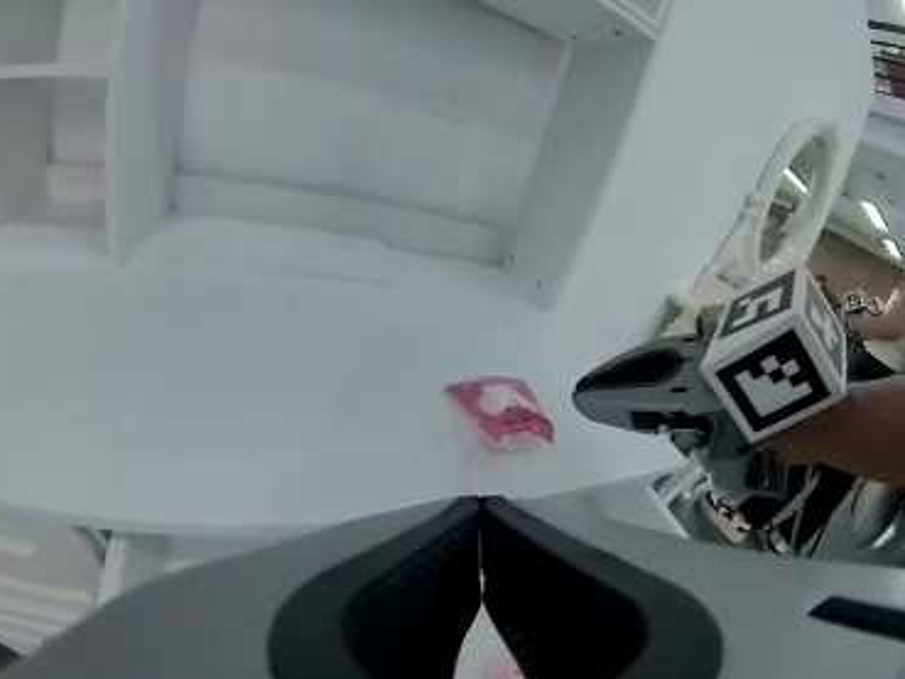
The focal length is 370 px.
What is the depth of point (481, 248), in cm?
83.0
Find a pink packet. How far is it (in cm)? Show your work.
Location: (501, 405)
Edges: (459, 415), (545, 415)
Apparent size = 545 - 459 = 86 px
True size ≈ 8.6 cm
Depth = focal length · true size / apparent size = 370 · 8.6 / 86 = 37.0 cm
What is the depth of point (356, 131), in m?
0.630
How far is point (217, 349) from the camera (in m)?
0.337
